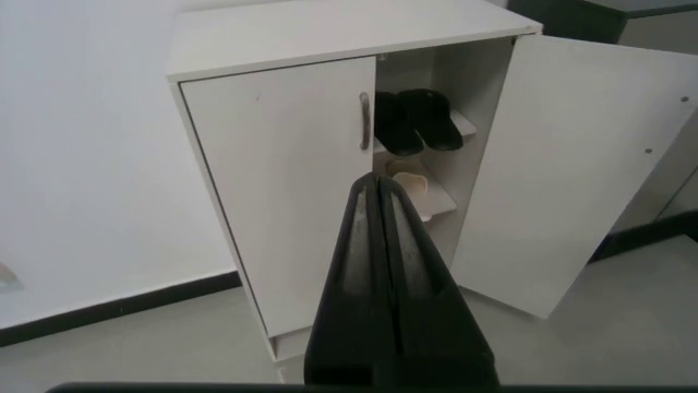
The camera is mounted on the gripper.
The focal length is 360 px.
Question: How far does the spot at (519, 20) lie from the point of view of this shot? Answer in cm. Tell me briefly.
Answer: I'd say 52.1 centimetres.

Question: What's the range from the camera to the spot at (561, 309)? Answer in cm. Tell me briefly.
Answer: Roughly 103.2 centimetres from the viewpoint.

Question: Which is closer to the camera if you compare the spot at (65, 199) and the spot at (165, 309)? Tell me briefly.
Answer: Should be the spot at (65, 199).

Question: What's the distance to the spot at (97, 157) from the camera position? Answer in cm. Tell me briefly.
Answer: It's roughly 71.9 centimetres from the lens.

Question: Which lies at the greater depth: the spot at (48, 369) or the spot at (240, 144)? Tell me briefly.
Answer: The spot at (48, 369) is the farther one.

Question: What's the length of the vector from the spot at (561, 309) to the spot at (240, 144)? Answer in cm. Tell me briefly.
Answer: 102.0 centimetres or so.

